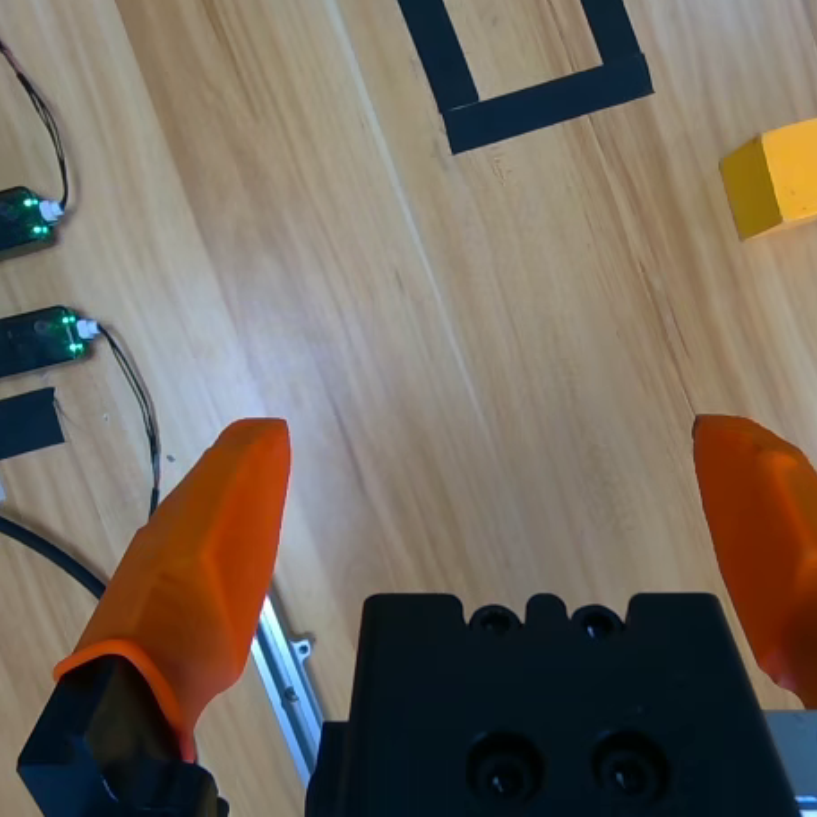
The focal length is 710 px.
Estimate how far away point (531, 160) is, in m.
0.33
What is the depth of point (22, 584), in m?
0.30
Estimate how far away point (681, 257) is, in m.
0.34
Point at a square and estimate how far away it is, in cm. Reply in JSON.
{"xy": [479, 122], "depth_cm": 32.4}
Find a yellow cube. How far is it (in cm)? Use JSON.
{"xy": [791, 176], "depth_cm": 30.0}
